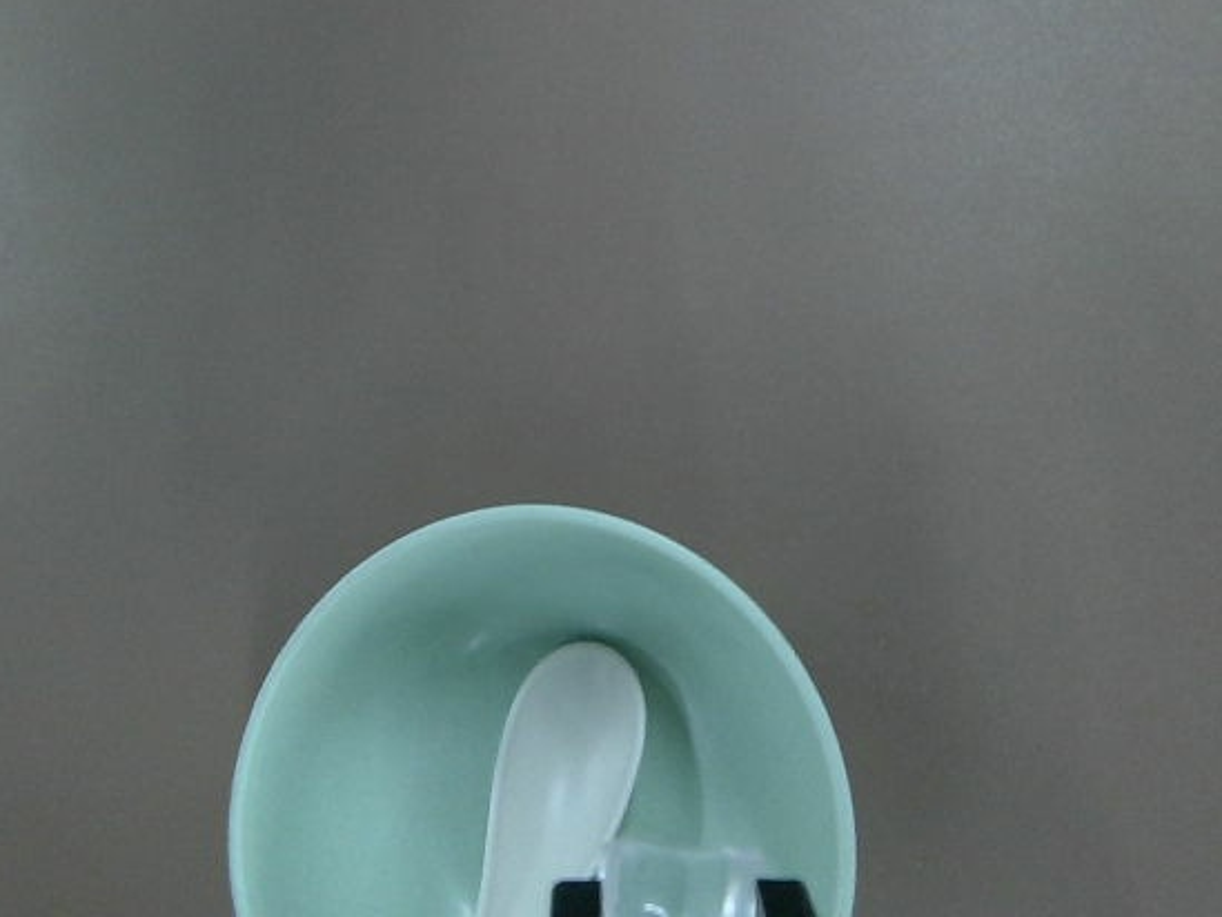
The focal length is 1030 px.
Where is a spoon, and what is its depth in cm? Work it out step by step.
Position in the image: (570, 748)
Edge pixels: (495, 771), (626, 797)
Size in the image = sqrt((626 - 495)^2 + (797 - 771)^2) = 134 px
Real size ≈ 3.4 cm
Distance from the camera = focal length * real size / size in the image = 1030 * 3.4 / 134 = 26.1 cm
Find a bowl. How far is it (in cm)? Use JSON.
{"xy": [381, 704], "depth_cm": 25.8}
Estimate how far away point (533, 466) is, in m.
0.293
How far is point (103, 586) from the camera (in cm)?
31.1
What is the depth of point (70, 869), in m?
0.291
